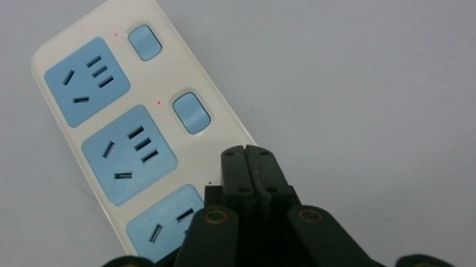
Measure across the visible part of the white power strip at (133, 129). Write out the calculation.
Physical size ≈ 6.8 cm
Edge pixels: (81, 166), (208, 79)
Size in pixels = √((208 − 81)² + (166 − 79)²) = 154 px
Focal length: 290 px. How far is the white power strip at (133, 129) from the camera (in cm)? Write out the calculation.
Depth = focal length × physical size / size in pixels = 290 × 6.8 / 154 = 12.8 cm
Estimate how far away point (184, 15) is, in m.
0.168
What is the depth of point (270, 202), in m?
0.077
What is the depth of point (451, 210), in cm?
13.3
